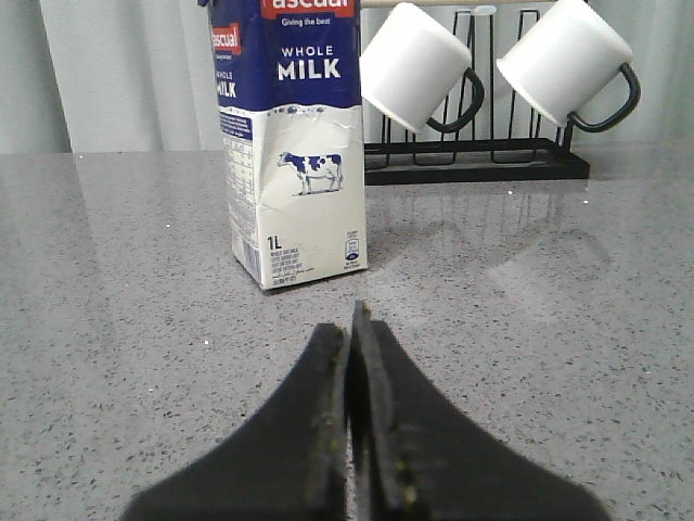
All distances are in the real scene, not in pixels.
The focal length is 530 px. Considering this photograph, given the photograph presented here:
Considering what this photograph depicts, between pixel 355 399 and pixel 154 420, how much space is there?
6.28 inches

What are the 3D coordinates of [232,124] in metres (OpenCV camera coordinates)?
(-0.069, -0.067, 0.318)

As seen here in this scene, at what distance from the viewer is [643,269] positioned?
35.3 cm

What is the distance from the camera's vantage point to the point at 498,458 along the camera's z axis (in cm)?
6.7

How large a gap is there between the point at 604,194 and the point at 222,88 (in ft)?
1.19

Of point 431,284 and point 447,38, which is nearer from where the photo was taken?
point 431,284

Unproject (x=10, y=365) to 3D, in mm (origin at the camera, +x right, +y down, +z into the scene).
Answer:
(-174, 66, 277)

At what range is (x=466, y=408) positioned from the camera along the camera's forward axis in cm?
23.3

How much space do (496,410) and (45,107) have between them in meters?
0.71

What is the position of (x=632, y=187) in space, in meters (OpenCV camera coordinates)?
(0.273, -0.047, 0.514)

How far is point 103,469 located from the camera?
0.21m

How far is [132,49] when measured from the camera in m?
0.67

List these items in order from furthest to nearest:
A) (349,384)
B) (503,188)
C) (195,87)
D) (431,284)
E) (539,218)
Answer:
(195,87)
(503,188)
(539,218)
(431,284)
(349,384)

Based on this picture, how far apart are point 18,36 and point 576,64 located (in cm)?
65.5

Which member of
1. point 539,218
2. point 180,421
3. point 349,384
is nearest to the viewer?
point 349,384

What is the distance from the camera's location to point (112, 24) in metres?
0.66

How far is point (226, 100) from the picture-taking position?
1.046ft

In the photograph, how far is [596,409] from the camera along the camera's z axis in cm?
23.0

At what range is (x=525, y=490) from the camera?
60mm

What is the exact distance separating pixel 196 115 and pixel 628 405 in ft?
2.01

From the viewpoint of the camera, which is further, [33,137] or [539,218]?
[33,137]

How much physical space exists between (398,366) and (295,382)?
1.9 cm

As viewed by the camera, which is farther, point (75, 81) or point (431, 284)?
point (75, 81)
